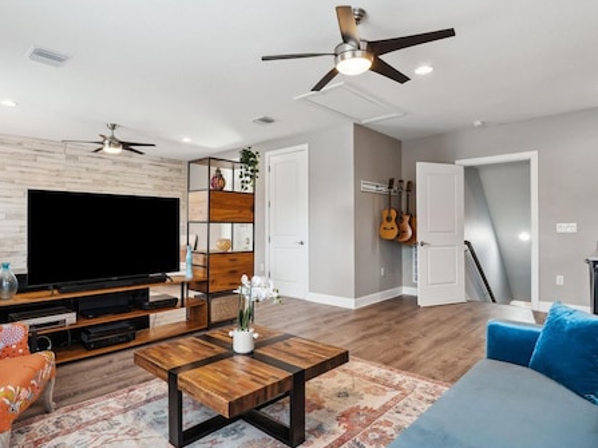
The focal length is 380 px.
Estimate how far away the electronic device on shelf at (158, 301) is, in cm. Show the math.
Opposite edges: (141, 304), (179, 300)
Actual size ≈ 37.2 cm
Size in pixels = √((179 - 141)² + (304 - 300)²) = 38 px
Distance = focal length · actual size / size in pixels = 380 · 37.2 / 38 = 372.0 cm
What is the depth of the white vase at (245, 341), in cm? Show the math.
Opposite edges: (229, 334), (258, 334)
Actual size ≈ 16.1 cm
Size in pixels = 258 - 229 = 29 px
Distance = focal length · actual size / size in pixels = 380 · 16.1 / 29 = 211.0 cm
